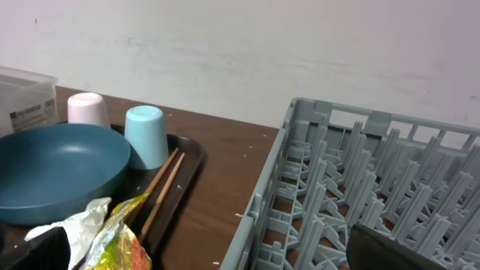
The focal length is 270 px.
Along the viewing direction, how far away is the thin wooden chopsticks? (Unit: centimeters)
Depth: 38.6 cm.
Point to the big square grey plastic rack.
(363,193)
